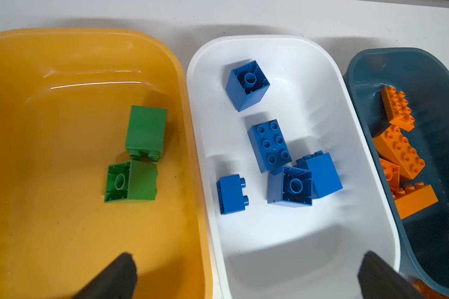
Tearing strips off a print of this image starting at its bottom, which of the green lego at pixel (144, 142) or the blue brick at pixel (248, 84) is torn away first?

The green lego

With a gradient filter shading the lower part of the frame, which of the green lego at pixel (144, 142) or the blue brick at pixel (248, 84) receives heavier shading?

The green lego

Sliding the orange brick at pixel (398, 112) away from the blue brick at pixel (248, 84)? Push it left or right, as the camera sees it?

Right

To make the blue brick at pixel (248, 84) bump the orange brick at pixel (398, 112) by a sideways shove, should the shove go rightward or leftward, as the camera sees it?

Rightward

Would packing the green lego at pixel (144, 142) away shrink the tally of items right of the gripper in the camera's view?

No

